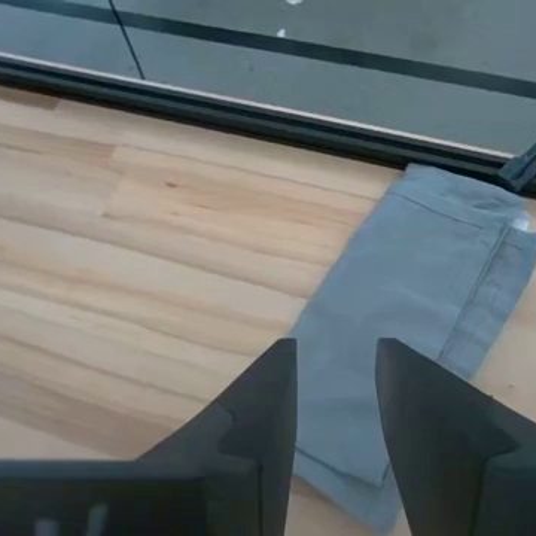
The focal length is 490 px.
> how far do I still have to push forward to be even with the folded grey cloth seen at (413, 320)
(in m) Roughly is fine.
Still 0.22 metres.
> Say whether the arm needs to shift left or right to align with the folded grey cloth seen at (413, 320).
Pretty sure it's right.
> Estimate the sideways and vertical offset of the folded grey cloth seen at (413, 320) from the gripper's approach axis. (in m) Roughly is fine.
The gripper should go 0.07 metres to the right and 0.10 metres down.
